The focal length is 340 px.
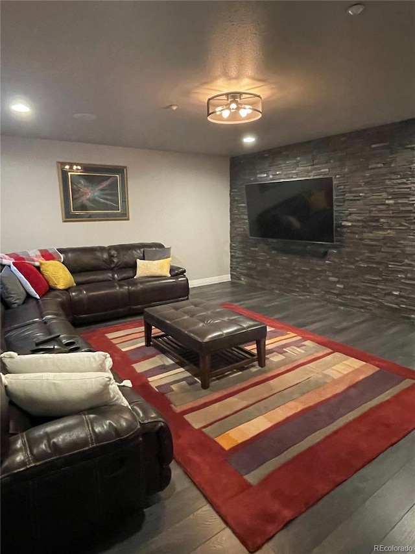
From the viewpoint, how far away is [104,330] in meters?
4.10

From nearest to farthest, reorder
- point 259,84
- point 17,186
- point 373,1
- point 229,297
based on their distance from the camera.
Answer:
point 373,1
point 259,84
point 17,186
point 229,297

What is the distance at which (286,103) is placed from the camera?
321 cm

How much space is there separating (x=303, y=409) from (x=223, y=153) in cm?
473

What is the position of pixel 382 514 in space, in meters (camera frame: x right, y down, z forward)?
(0.83, 1.12, 1.63)

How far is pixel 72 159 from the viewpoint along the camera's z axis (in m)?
4.96

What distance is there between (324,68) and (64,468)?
2790 millimetres

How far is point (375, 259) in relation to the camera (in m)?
4.42

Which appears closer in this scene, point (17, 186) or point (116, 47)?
point (116, 47)

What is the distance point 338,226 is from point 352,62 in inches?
108

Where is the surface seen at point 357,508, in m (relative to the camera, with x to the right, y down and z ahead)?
(0.73, 1.12, 1.67)

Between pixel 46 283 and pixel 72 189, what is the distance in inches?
65.0

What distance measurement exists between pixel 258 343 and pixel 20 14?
2.67 m

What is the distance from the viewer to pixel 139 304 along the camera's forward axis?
4.62m

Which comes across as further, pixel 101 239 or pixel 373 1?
pixel 101 239

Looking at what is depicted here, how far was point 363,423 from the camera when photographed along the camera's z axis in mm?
2291

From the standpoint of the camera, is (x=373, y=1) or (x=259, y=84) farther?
(x=259, y=84)

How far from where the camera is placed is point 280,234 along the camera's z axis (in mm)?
5449

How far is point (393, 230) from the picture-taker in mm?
4203

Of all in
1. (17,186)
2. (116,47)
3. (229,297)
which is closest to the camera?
(116,47)

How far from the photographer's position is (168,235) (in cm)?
599

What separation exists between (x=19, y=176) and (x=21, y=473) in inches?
172

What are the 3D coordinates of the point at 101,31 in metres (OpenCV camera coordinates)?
(-0.57, -1.33, 1.87)
